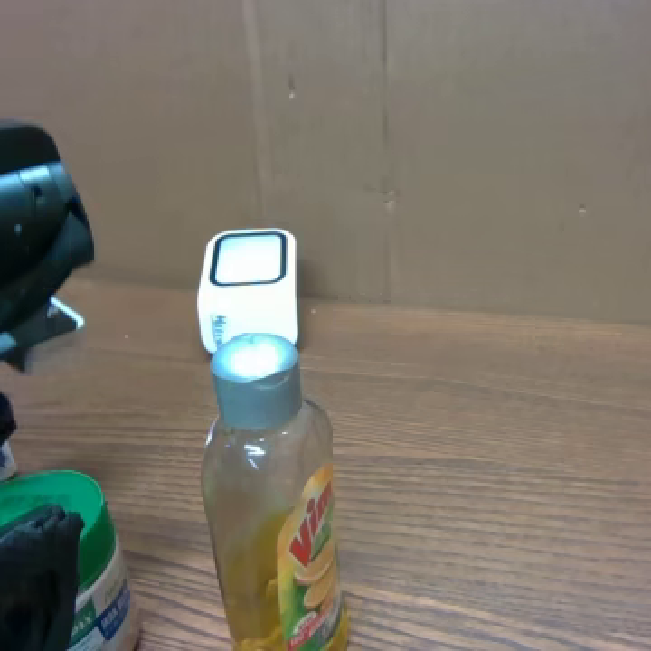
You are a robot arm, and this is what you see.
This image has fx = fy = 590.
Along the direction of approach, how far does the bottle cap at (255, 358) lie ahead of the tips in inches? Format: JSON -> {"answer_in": 4.3}
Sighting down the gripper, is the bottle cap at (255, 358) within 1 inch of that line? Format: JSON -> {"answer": false}
